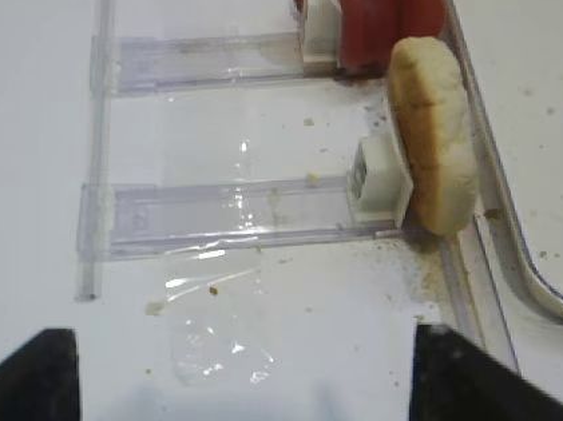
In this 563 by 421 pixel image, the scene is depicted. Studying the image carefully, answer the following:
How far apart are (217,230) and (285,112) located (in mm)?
81

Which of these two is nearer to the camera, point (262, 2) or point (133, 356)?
point (133, 356)

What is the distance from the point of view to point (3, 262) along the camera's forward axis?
30.5cm

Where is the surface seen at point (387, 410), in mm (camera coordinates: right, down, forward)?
(44, 83, 275)

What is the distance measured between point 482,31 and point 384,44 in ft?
0.257

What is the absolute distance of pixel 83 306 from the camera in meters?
0.295

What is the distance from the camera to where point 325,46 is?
356 mm

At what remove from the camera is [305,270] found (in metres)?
0.308

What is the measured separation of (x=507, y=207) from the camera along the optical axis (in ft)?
1.024

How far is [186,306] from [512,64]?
0.735ft

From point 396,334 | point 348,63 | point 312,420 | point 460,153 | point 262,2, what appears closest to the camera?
point 460,153

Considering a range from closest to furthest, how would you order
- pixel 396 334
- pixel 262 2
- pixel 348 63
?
pixel 396 334
pixel 348 63
pixel 262 2

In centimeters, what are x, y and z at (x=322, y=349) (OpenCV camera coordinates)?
(1.8, 6.1, 28.8)

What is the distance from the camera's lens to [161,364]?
11.11 inches

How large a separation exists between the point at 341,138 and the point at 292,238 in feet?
0.218

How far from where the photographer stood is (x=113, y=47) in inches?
14.89

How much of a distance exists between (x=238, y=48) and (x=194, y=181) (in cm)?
9.4

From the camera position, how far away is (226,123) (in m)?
0.351

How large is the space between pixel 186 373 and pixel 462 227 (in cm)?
13.0

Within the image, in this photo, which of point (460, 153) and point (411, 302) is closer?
point (460, 153)

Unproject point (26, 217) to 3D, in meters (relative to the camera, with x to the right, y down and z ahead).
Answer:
(-0.127, 0.003, 0.319)

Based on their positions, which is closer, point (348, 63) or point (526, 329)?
point (526, 329)

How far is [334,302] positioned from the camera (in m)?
0.300
